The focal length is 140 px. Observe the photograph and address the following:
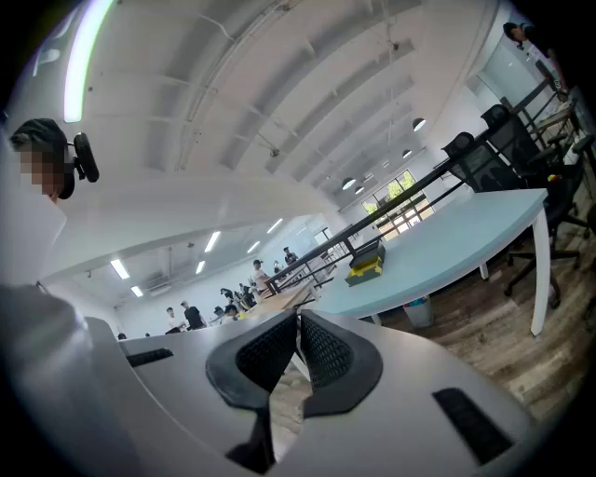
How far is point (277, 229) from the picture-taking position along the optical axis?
6437 mm

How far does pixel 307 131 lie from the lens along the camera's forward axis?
128.46 inches

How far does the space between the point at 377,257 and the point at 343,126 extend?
4.868 meters

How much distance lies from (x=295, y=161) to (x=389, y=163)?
201.95 inches

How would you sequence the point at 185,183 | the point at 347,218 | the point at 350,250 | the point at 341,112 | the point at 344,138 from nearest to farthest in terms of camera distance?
the point at 350,250, the point at 185,183, the point at 341,112, the point at 344,138, the point at 347,218

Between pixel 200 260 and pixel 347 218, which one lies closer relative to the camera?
pixel 200 260

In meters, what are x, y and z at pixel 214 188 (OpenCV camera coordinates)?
(-1.579, -0.946, 2.361)

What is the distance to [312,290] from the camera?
1.598 metres

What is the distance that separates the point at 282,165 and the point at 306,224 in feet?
9.860

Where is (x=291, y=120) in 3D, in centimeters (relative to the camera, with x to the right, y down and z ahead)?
(-14.4, -287.7, 283.8)

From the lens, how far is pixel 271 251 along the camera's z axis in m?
6.382

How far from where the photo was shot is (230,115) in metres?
1.928

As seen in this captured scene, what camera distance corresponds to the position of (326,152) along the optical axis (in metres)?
4.483

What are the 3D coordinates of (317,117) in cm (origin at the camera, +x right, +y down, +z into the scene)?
(50.6, -317.4, 301.2)

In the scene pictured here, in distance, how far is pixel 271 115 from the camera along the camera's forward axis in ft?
7.121

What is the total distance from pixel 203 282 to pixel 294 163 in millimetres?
5770

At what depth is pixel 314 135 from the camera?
363.0 cm

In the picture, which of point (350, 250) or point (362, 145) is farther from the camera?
point (362, 145)

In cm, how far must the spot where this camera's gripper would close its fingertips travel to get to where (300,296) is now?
143.6

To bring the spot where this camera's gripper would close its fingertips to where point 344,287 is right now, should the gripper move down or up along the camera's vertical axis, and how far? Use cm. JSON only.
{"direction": "down", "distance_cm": 23.7}

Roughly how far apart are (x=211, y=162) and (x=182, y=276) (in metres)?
4.707

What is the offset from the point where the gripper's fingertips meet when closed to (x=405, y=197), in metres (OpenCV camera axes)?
(0.984, -0.429, 0.960)

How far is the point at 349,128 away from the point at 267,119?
3.229m

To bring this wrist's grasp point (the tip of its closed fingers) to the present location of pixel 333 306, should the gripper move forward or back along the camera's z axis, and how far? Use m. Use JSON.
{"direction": "forward", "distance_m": 0.529}

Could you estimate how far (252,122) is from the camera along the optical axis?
2255 millimetres

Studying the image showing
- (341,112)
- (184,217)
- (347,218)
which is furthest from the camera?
(347,218)
